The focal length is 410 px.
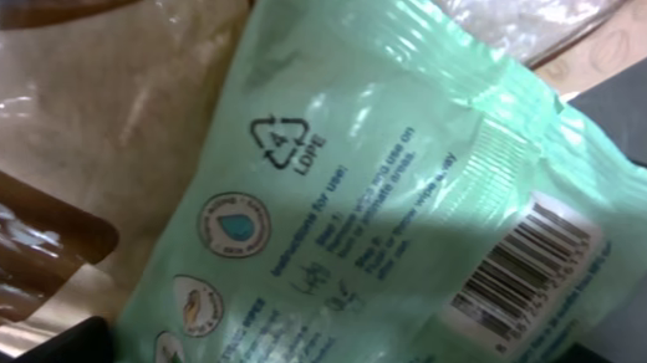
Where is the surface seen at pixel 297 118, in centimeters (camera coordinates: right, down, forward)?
(-0.4, -1.0, 6.7)

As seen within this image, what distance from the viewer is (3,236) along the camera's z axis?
81mm

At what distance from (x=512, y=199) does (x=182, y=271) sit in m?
0.061

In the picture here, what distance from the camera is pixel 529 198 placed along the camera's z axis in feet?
0.233

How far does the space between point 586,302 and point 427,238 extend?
0.105 ft

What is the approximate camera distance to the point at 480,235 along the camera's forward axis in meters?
0.070

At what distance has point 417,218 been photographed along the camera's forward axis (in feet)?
0.227

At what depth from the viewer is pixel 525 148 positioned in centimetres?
7.1

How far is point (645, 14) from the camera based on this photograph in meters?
0.072

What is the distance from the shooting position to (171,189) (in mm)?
80

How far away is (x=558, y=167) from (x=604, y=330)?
0.165ft

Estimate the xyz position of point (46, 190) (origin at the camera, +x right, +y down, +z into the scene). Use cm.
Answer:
(-5.6, 0.2, 7.8)

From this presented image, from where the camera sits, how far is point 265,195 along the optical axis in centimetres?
6.9

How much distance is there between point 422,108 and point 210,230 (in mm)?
42

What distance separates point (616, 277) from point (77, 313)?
0.114 metres

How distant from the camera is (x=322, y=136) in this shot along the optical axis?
0.219 ft

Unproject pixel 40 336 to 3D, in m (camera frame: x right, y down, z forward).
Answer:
(-0.070, 0.038, 0.094)

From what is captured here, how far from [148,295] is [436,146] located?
0.208 ft
